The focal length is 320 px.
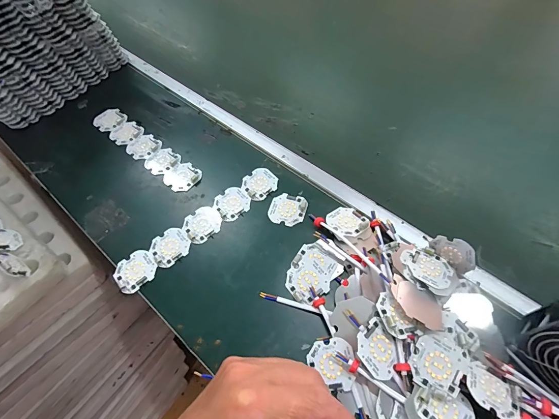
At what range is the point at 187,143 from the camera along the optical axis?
0.504 metres

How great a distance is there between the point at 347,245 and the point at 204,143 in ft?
0.907

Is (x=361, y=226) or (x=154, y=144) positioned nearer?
(x=361, y=226)

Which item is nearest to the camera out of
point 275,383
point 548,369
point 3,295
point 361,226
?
point 275,383

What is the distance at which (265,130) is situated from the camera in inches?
20.02

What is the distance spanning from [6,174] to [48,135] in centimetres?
16.0

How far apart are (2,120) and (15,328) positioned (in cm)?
32.0

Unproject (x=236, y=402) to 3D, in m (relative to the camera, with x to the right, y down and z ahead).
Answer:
(-0.022, 0.098, 0.162)

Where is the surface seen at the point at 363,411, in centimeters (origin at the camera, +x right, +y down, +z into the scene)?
(7.8, 18.6, 29.2)

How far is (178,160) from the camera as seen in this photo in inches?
18.86

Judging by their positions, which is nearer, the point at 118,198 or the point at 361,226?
the point at 361,226

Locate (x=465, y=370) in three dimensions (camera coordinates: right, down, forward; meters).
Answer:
(0.168, 0.146, 0.283)

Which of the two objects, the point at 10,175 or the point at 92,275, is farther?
the point at 10,175

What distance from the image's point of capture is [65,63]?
21.43 inches

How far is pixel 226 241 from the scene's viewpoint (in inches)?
15.95

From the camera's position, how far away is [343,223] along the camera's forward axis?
1.288ft

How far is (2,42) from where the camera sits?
47.3cm

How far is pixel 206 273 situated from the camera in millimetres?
384

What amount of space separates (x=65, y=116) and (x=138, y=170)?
0.703ft

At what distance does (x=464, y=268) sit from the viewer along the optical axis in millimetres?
341

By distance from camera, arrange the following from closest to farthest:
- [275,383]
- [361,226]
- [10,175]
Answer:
[275,383] → [361,226] → [10,175]

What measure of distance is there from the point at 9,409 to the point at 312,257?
58.8cm

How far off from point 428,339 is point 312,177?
0.804 ft
